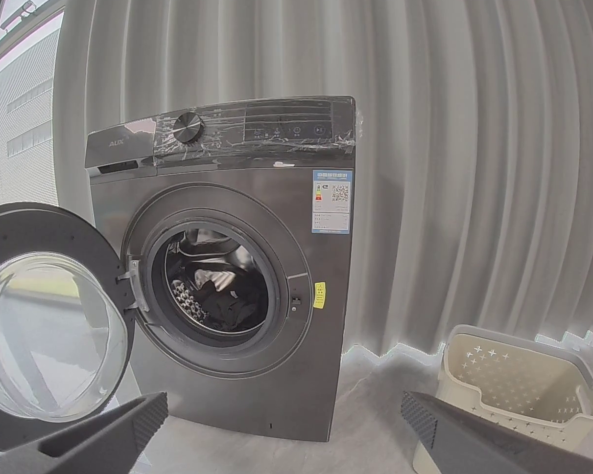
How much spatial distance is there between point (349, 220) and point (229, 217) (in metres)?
0.220

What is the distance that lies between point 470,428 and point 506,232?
1.061 meters

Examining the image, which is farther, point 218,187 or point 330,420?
point 330,420

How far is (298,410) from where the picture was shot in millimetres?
544

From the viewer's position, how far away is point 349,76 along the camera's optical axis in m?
0.749

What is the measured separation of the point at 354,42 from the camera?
730 millimetres

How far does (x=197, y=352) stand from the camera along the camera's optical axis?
0.553 m

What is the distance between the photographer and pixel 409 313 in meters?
0.984

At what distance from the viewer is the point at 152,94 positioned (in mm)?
827

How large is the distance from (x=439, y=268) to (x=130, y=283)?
1006 mm

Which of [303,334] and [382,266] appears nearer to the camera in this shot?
[303,334]

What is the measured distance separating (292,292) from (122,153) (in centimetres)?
45.6

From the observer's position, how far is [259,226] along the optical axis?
1.535 feet

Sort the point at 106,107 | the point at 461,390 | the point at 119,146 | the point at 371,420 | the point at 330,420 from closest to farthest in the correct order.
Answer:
the point at 461,390 → the point at 119,146 → the point at 330,420 → the point at 371,420 → the point at 106,107

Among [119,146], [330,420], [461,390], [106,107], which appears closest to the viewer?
[461,390]

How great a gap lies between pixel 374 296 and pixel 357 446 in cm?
54.4

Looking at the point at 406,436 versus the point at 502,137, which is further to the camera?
the point at 502,137

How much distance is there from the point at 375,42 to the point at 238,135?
0.734 m

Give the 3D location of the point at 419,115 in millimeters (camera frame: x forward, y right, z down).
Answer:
(791, 420, -423)

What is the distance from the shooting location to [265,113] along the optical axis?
42.0 centimetres

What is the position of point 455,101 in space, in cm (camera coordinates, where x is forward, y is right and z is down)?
(76.0, 55.2, -48.2)

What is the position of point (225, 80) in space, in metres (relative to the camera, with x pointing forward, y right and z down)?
(0.815, -0.245, -0.561)

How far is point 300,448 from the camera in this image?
55.9cm
